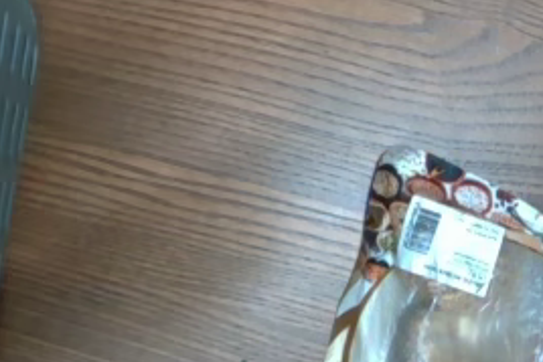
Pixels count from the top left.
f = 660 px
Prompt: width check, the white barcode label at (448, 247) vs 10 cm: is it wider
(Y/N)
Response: N

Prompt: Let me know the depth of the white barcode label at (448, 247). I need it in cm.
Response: 34.1 cm

